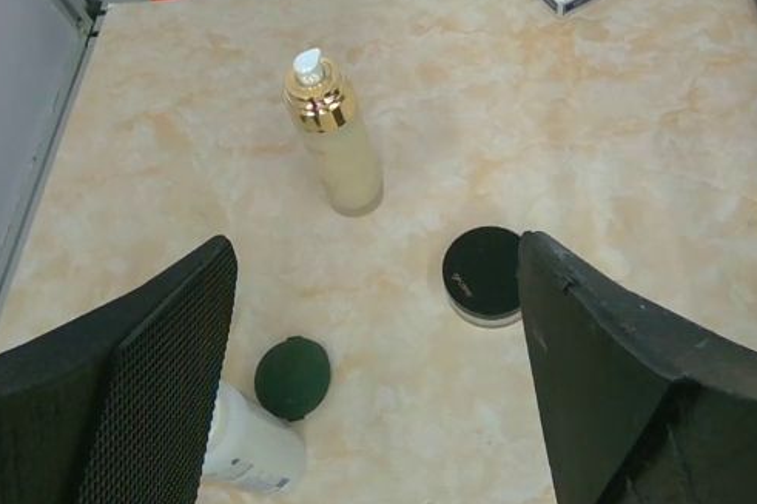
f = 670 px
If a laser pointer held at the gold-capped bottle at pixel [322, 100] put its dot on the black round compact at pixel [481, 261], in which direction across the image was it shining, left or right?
right
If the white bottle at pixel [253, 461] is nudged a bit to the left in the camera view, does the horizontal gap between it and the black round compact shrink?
no
